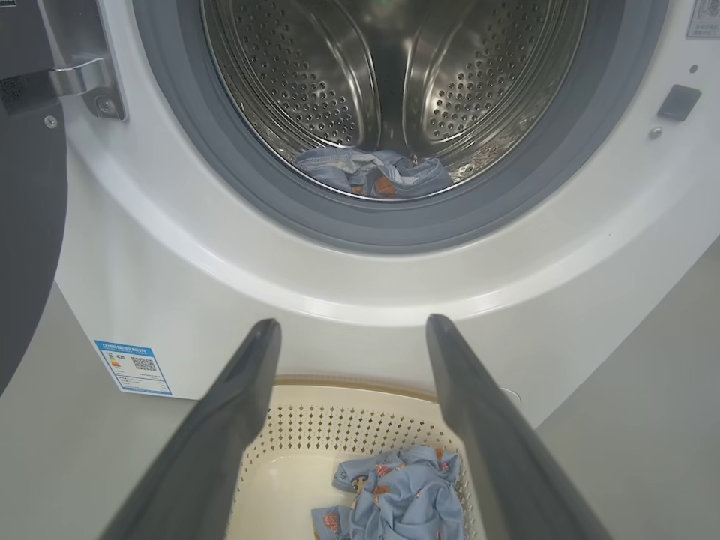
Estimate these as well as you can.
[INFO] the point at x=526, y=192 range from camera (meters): 0.278
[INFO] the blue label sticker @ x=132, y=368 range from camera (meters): 0.427
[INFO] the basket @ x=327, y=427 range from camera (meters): 0.436
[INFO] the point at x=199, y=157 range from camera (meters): 0.269
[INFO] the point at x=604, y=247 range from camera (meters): 0.295
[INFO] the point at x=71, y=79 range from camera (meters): 0.204
